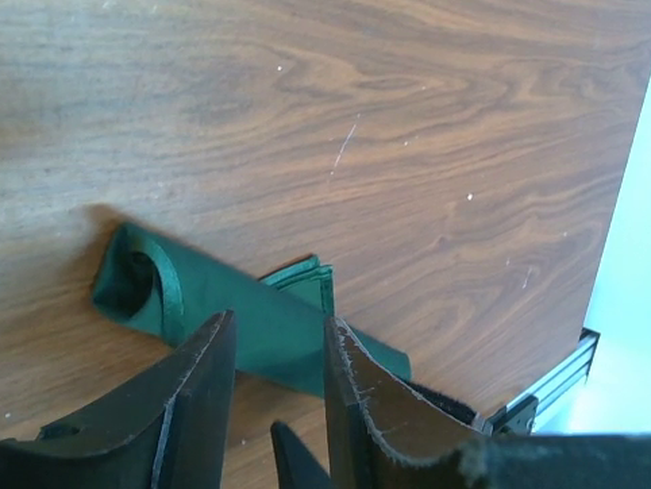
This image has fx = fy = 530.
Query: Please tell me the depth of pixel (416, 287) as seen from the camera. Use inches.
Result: 16.4
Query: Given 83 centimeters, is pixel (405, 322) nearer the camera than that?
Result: Yes
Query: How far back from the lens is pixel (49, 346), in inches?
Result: 8.8
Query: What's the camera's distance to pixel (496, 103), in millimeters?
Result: 414
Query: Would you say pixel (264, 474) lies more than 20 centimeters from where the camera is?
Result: Yes
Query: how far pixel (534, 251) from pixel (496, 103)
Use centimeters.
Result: 20.6
